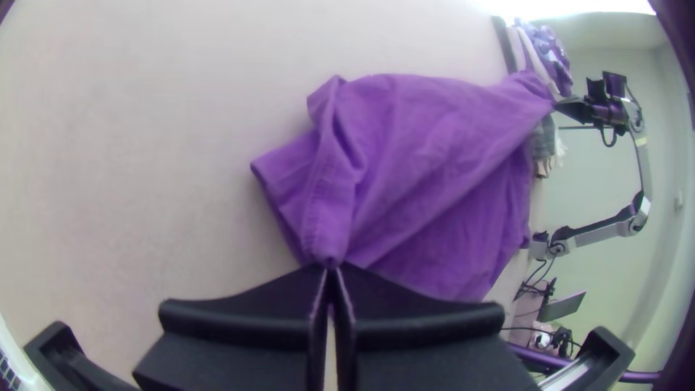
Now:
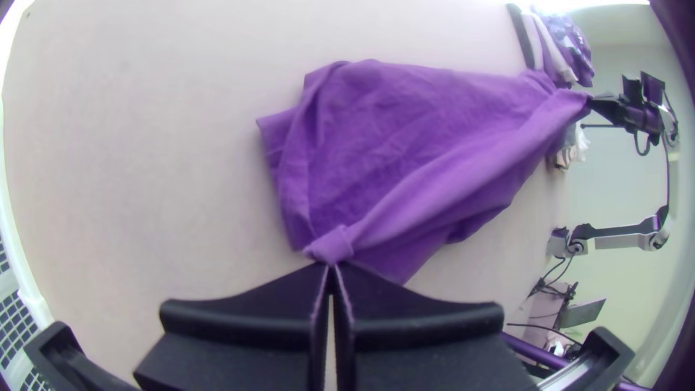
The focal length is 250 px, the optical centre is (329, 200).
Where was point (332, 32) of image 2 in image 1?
[332, 50]
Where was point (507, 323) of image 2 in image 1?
hidden
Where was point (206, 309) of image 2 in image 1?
on the gripper
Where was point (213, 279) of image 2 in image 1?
hidden
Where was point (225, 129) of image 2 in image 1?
[215, 175]
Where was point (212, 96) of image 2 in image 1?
[196, 133]
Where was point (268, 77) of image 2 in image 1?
[263, 106]
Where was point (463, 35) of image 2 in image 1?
[454, 49]
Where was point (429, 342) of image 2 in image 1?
on the gripper
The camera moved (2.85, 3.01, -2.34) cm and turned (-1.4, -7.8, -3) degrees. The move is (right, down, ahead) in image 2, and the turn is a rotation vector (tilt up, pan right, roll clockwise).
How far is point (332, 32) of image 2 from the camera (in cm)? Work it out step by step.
Same point in image 1: (332, 50)
Lens distortion: too large to triangulate
Depth ≈ 18.7 cm
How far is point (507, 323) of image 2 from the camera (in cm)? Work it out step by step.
Same point in image 1: hidden, so can't triangulate
Depth ≈ 41.7 cm
